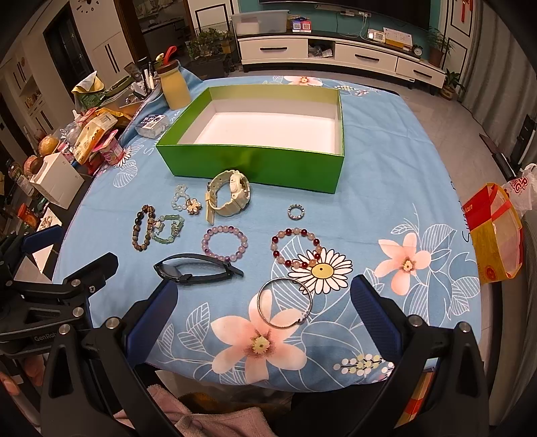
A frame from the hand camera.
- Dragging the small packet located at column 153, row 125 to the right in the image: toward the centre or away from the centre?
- Toward the centre.
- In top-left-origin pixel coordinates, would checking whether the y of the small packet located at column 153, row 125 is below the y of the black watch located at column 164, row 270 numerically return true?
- Yes.
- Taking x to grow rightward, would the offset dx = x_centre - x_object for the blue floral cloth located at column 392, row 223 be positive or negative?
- Negative.
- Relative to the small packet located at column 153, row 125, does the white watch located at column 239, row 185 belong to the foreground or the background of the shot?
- The foreground.
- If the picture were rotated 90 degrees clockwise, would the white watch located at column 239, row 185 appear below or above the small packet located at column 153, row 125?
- Below.
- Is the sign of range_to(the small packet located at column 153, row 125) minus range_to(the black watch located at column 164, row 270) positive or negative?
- Positive.
